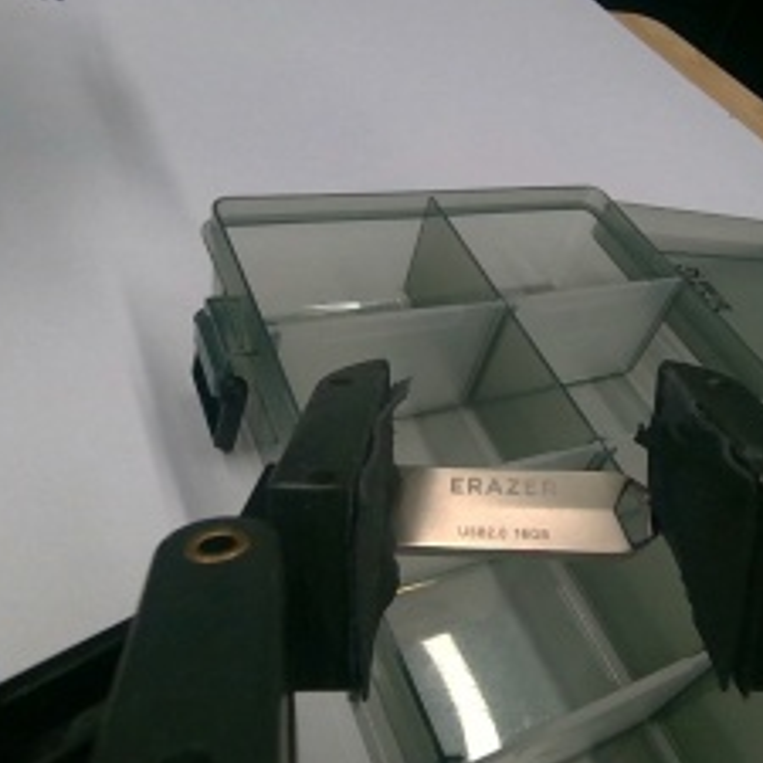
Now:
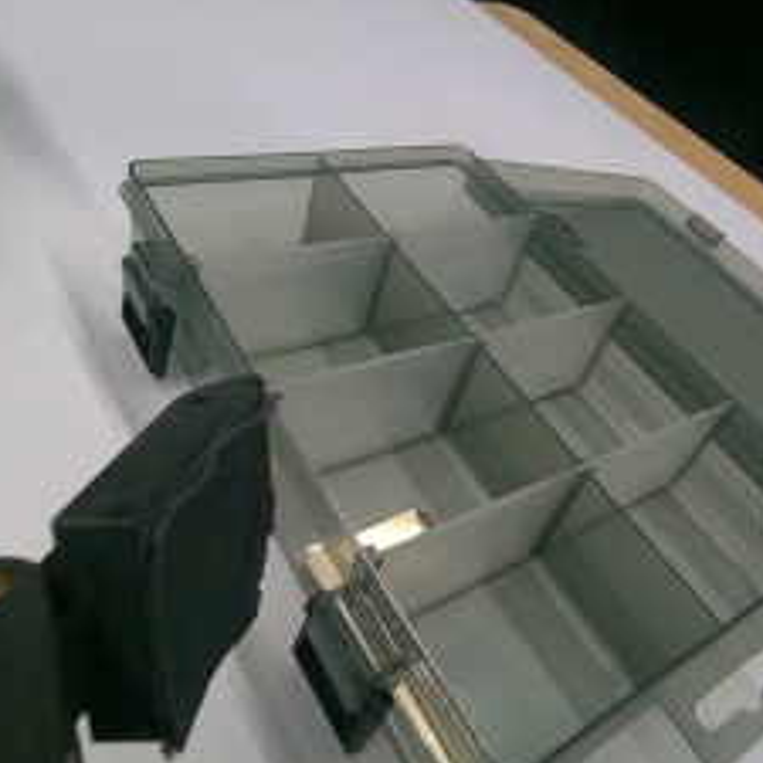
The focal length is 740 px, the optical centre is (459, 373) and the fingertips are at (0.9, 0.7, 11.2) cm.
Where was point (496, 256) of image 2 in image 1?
[628, 323]
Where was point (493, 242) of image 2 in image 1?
[626, 308]
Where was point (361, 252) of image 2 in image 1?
[471, 319]
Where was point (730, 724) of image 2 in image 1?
out of view
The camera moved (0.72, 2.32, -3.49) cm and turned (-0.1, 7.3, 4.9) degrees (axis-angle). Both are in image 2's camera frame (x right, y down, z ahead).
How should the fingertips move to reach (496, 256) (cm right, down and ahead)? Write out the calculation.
Match in image 1: (628, 323)
Lens distortion: small
With the camera's turn undone = (628, 323) rotated by (0.1, -7.3, -4.9) degrees = (526, 313)
Disparity in y = 313 - 256 = 57 px
Pixels from centre = 313 - 373 = -60 px
Depth = (focal length * move down - pixels from centre * move ahead) / disparity = (740 * 2.32 - (-60) * (-3.49)) / 57 = (1716.8 - 209.4) / 57 = 1507.4 / 57 = 26.4 cm
Right of the camera = (x - centre x) * depth / focal length = (496 - 459) * 26.4 / 740 = 1.3 cm
Down from the camera = (y - centre y) * depth / focal length = (256 - 373) * 26.4 / 740 = -4.2 cm
Offset = (right, down, depth) - fingertips = (1.3, -4.2, 26.4) - (0.9, 0.7, 11.2) = (0.4, -4.9, 15.2) cm
Between the fingers? no
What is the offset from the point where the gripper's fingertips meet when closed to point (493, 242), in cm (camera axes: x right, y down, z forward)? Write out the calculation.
Match in image 1: (626, 308)
Lens distortion: small
With the camera's turn undone = (626, 308) rotated by (0.1, -7.3, -4.9) degrees = (523, 298)
Disparity in y = 298 - 242 = 56 px
Pixels from centre = 298 - 373 = -75 px
Depth = (focal length * move down - pixels from centre * move ahead) / disparity = (740 * 2.32 - (-75) * (-3.49)) / 56 = (1716.8 - 261.75) / 56 = 1455.05 / 56 = 26.0 cm
Right of the camera = (x - centre x) * depth / focal length = (493 - 459) * 26.0 / 740 = 1.2 cm
Down from the camera = (y - centre y) * depth / focal length = (242 - 373) * 26.0 / 740 = -4.6 cm
Offset = (right, down, depth) - fingertips = (1.2, -4.6, 26.0) - (0.9, 0.7, 11.2) = (0.3, -5.3, 14.8) cm
Between the fingers? no
